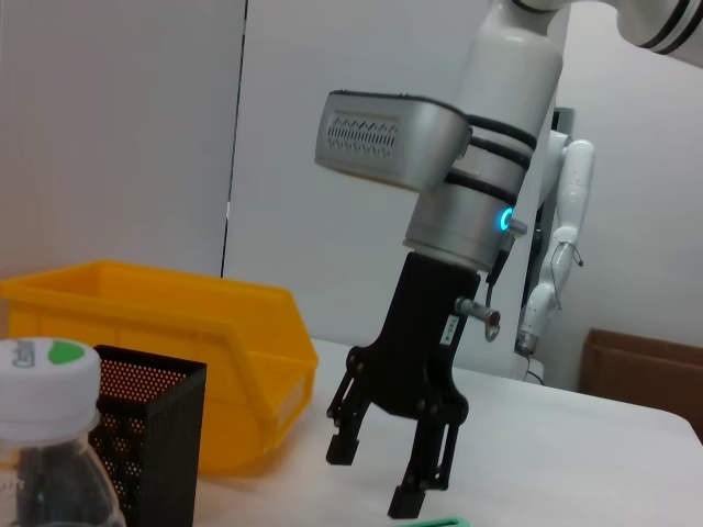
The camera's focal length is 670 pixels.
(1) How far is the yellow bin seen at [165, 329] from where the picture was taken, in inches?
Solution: 18.2 in
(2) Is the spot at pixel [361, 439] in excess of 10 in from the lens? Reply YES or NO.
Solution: YES
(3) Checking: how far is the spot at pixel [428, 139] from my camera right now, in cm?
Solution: 36.6 cm
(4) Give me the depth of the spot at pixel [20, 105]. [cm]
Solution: 53.2 cm
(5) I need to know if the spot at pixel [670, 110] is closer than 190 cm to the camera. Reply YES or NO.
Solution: NO
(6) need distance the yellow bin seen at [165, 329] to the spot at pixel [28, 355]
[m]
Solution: 0.295 m
